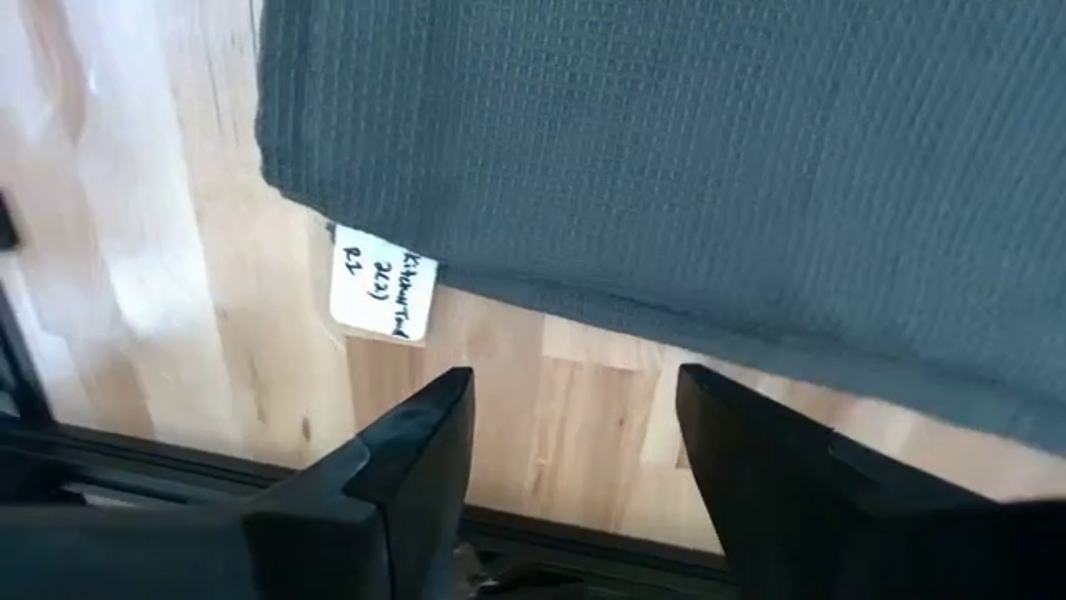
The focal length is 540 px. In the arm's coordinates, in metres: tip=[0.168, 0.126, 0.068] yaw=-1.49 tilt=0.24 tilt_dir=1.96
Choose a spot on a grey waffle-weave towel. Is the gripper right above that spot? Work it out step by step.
Grey waffle-weave towel: pixel (745, 180)
Going straight down, the gripper lands at: (609, 283)
Error right in the image ≈ 0.035 m
Error up in the image ≈ 0.030 m
Image right, in the arm's axes = (cos(yaw), sin(yaw)) = (cos(-1.49), sin(-1.49)) = (0.081, -0.997)
Image up, in the arm's axes = (-sin(yaw), cos(yaw)) = (0.997, 0.081)
Move = error right × image right + error up × image up = 0.035 × (0.081, -0.997) + 0.030 × (0.997, 0.081) = (0.033, -0.032) m
New position = tip + move = (0.168, 0.126) + (0.033, -0.032) = (0.201, 0.094) m
Length of the move = √(0.033² + (-0.032)²) = 0.046 m
Lined up (within 0.02 m)? 0.046 ≥ 0.02, so no
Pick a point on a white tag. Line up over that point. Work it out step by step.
White tag: pixel (383, 275)
Going straight down, the gripper lands at: (609, 283)
Error right in the image ≈ -0.080 m
Error up in the image ≈ -0.010 m
Image right, in the arm's axes = (cos(yaw), sin(yaw)) = (cos(-1.49), sin(-1.49)) = (0.081, -0.997)
Image up, in the arm's axes = (-sin(yaw), cos(yaw)) = (0.997, 0.081)
Move = error right × image right + error up × image up = -0.080 × (0.081, -0.997) + (-0.010) × (0.997, 0.081) = (-0.016, 0.079) m
New position = tip + move = (0.168, 0.126) + (-0.016, 0.079) = (0.152, 0.205) m
Length of the move = √((-0.016)² + 0.079²) = 0.081 m
Lined up before the move (within 0.02 m)? 0.081 ≥ 0.02, so no
